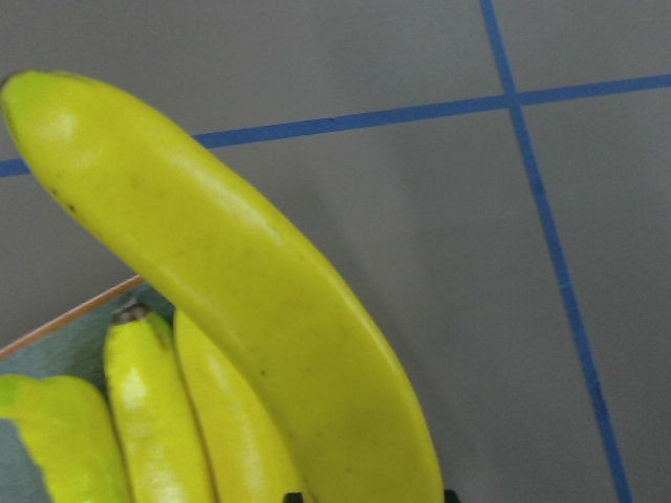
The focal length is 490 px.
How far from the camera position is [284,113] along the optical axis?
1.058 feet

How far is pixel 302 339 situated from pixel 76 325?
159 millimetres

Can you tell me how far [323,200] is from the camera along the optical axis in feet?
1.048

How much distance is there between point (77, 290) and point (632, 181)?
1.276 ft

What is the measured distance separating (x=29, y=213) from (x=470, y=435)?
0.305 metres

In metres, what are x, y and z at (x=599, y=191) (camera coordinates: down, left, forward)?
(-0.046, -0.193, 0.356)

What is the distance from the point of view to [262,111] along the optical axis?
0.320 m

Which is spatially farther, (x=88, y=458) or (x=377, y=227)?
(x=377, y=227)

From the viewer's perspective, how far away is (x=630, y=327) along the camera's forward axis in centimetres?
34.6

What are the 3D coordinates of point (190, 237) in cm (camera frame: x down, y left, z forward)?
(-0.4, 3.5, 11.8)

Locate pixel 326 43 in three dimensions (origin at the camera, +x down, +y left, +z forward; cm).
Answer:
(-14.4, 0.6, 33.4)

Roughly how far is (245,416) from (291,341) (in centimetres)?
11.5

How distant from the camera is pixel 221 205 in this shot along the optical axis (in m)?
0.120

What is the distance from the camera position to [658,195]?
365 mm

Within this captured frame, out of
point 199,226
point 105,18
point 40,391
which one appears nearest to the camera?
point 199,226

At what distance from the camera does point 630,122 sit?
1.212ft

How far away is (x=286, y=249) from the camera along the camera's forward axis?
0.402 feet

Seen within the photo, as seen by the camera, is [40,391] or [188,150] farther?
[40,391]

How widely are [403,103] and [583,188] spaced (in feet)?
0.479

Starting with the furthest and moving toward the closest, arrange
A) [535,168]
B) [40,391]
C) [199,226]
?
[535,168] > [40,391] > [199,226]

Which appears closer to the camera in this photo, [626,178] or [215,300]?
[215,300]

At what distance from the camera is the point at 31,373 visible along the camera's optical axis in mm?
228

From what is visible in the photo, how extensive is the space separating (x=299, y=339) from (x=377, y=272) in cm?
20.1
